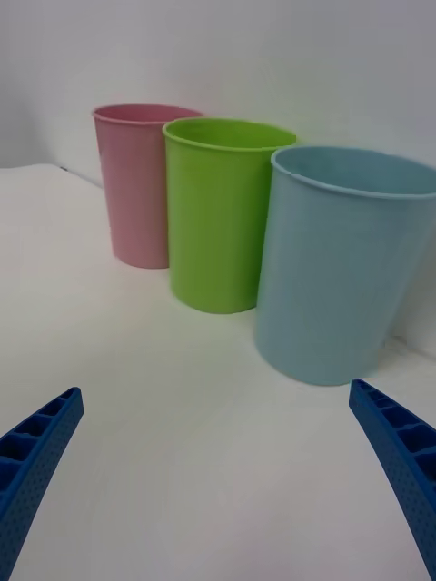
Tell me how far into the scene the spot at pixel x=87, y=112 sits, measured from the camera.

That's 79.5 centimetres.

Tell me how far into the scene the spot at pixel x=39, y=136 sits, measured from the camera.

That's 102.0 centimetres.

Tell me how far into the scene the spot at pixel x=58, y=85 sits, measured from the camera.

That's 83.8 centimetres.

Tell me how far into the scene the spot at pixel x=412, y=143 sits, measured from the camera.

That's 37.4 centimetres.

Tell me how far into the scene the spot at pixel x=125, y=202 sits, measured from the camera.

That's 52.4 centimetres.

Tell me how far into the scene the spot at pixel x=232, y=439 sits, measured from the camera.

That's 33.7 centimetres.

